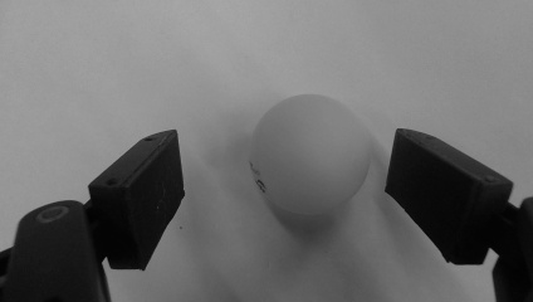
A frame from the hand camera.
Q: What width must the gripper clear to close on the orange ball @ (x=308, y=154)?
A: 3.9 centimetres
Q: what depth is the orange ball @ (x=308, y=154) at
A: 7.9 centimetres
